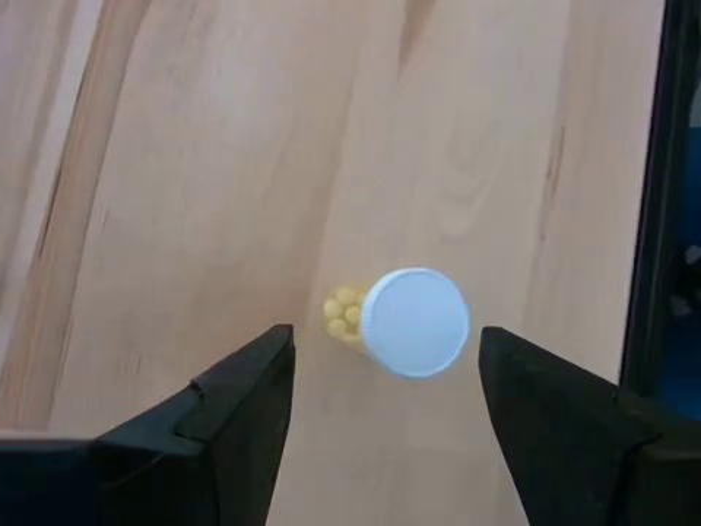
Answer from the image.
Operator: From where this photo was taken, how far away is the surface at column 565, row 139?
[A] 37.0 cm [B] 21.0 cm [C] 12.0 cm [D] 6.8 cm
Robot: [B]
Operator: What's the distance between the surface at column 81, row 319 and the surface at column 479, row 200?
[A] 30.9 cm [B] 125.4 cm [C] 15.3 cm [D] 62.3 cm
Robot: [C]
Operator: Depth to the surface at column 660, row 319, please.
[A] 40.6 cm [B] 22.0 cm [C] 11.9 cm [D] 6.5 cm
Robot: [B]
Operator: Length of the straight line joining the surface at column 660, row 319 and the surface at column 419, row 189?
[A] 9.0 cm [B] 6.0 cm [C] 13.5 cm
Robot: [C]
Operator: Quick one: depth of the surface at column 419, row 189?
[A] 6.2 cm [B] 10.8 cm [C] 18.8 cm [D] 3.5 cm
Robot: [C]
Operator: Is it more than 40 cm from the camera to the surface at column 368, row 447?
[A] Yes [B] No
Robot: [B]
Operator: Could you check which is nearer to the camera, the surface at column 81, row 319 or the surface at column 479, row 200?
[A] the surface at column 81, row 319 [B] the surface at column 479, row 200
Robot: [A]
